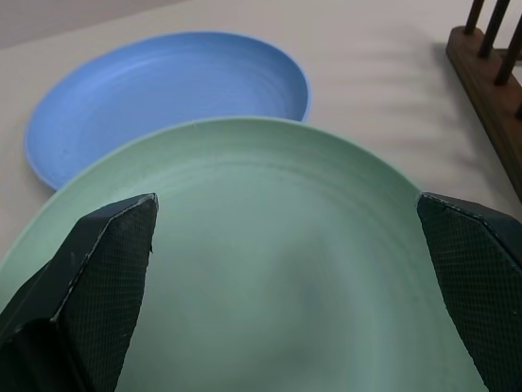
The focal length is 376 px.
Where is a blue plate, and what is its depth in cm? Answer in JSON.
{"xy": [167, 97], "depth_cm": 28.3}
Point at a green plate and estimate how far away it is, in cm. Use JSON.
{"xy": [262, 276], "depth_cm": 16.3}
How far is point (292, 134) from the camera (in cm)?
18.8
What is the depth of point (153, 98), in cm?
28.2
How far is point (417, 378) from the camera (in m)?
0.130
